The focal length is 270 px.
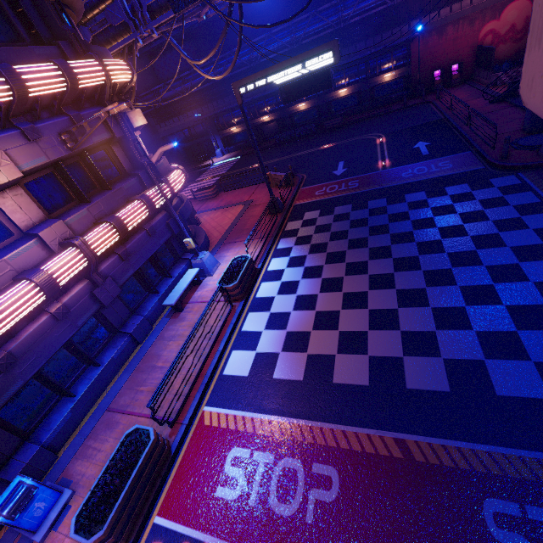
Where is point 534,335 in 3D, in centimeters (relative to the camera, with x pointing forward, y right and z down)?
(681, 661, 161)

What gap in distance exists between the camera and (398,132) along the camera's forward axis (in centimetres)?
2295

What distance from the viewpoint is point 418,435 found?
235 inches

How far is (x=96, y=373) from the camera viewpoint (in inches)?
383

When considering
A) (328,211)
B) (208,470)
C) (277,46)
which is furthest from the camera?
(277,46)

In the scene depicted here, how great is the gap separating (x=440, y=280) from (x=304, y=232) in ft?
23.7

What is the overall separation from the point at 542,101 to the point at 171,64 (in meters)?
49.0

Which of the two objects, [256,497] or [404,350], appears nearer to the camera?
[256,497]

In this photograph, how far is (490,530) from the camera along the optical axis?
4598mm

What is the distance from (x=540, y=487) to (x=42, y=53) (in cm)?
1704

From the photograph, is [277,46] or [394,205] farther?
[277,46]

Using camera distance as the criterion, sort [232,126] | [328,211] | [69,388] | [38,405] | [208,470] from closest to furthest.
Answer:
1. [208,470]
2. [38,405]
3. [69,388]
4. [328,211]
5. [232,126]

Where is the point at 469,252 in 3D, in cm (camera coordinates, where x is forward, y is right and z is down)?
(971, 709, -68)

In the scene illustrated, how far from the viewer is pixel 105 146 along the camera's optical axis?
11336mm

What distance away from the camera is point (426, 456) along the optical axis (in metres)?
5.63

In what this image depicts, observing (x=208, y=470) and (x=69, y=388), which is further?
(x=69, y=388)

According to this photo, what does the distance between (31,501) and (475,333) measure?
39.6ft

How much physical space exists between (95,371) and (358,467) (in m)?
9.15

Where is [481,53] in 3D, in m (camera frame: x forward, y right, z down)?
(25.56, 19.77, -20.57)

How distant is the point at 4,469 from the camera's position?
24.6ft

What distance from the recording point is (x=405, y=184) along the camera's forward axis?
15305 mm

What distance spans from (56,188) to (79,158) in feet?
5.07

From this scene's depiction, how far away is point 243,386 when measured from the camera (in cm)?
837
